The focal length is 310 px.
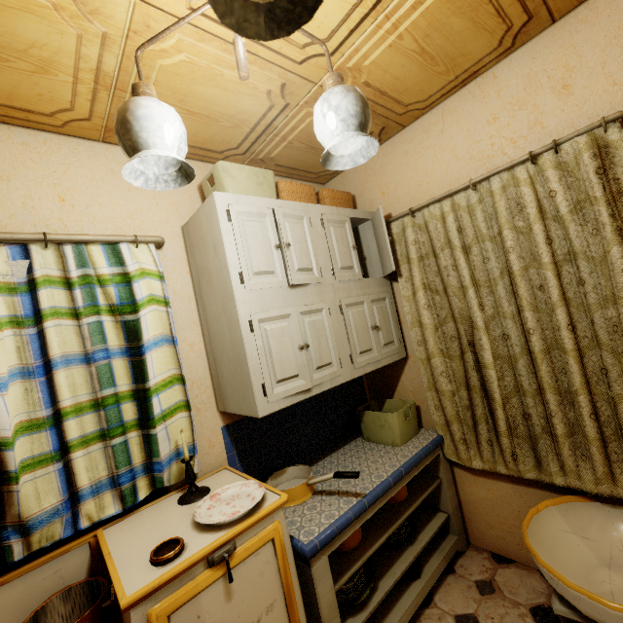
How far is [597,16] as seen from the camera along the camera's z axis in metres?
1.41

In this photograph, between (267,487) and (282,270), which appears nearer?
(267,487)

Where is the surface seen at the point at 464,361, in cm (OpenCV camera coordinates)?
(98, 32, 199)

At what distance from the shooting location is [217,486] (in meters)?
1.55

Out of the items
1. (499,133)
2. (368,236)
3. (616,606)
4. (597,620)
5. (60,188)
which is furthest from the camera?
(368,236)

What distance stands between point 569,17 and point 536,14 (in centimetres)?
18

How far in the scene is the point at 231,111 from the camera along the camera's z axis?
5.40 feet

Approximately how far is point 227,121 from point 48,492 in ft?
6.35

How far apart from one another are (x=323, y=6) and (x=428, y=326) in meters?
1.72

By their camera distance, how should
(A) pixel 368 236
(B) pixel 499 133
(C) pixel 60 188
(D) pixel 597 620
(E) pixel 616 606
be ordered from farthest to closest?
(A) pixel 368 236 > (B) pixel 499 133 > (C) pixel 60 188 > (D) pixel 597 620 > (E) pixel 616 606

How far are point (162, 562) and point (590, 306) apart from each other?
2.10 meters

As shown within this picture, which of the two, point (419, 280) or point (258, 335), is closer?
point (258, 335)

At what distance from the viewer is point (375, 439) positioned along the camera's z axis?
223cm

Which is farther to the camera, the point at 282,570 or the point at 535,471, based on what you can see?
the point at 535,471

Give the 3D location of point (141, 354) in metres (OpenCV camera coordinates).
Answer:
(-0.83, 0.21, 1.53)

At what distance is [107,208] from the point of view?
1636 mm

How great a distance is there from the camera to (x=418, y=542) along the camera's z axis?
1933 millimetres

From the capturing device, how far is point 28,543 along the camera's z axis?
3.86 ft

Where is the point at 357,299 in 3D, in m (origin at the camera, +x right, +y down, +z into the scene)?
(0.30, -0.08, 2.05)

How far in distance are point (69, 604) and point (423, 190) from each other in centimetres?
277

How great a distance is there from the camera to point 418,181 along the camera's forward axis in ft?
6.97

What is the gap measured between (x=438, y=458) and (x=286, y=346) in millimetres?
1398

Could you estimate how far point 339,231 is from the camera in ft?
6.73
